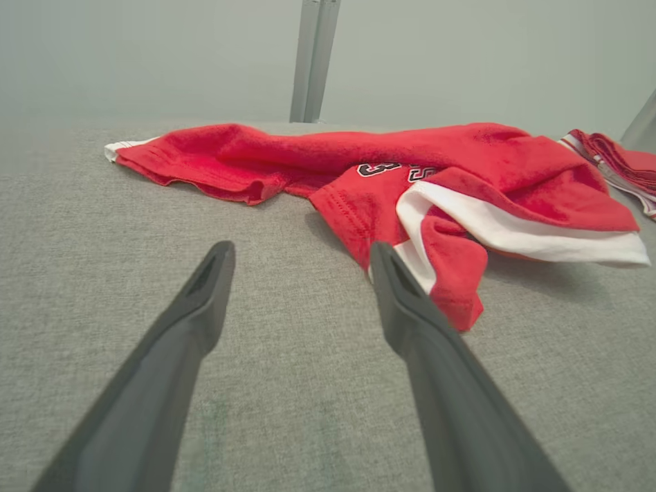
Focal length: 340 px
depth from camera for the point at 239,407
I need it in mm. Use a full sentence.
The distance from the camera to the point at 239,407 is 142 millimeters.
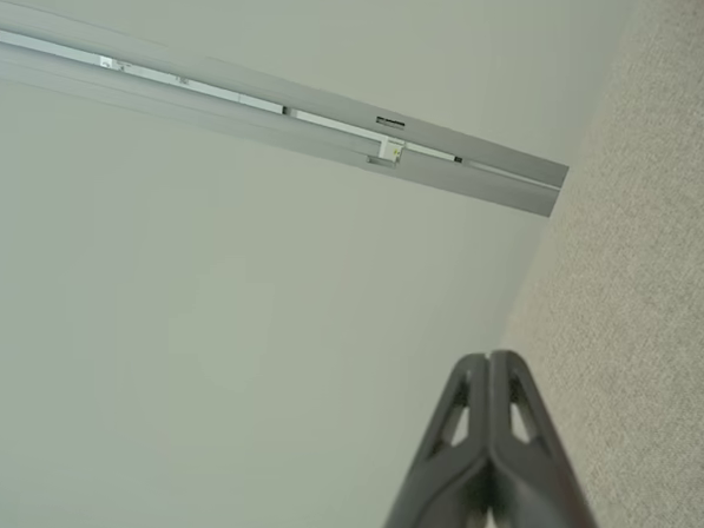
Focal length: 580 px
depth from camera for the point at 579,441
I need it in mm. Use a full sentence.
The distance from the camera to the point at 579,441 is 283 millimeters.
